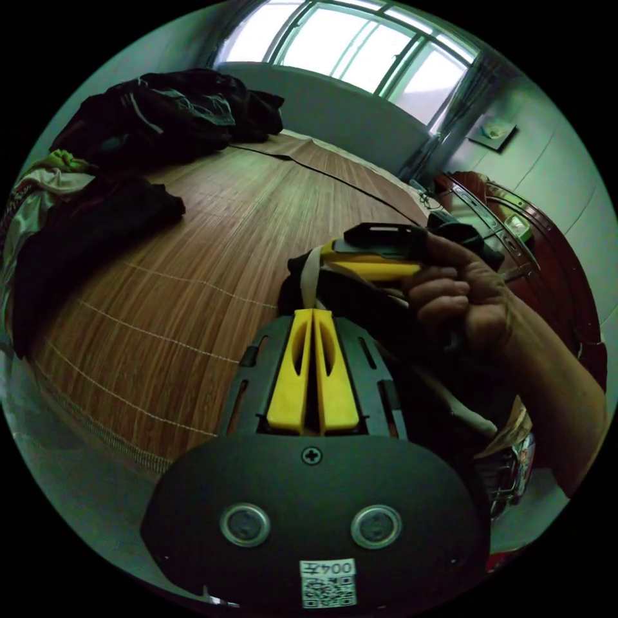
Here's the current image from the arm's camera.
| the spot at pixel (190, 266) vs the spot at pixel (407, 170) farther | The spot at pixel (407, 170). |
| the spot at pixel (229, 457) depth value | 4 centimeters. |
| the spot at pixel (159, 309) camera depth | 18 centimeters. |
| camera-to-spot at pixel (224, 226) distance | 29 centimeters. |
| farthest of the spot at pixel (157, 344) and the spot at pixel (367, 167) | The spot at pixel (367, 167). |
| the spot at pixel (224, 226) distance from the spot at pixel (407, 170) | 277 centimeters. |
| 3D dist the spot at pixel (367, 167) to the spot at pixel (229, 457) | 173 centimeters. |
